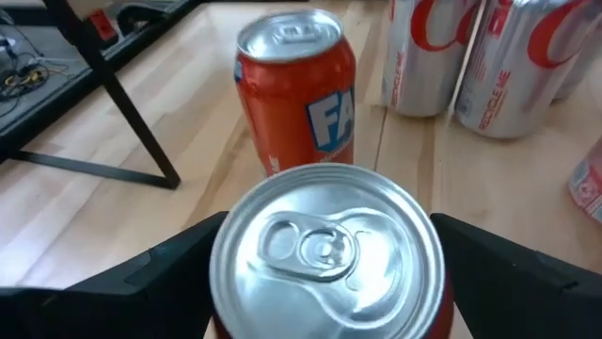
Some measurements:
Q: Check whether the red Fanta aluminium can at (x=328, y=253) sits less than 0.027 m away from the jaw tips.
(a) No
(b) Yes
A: a
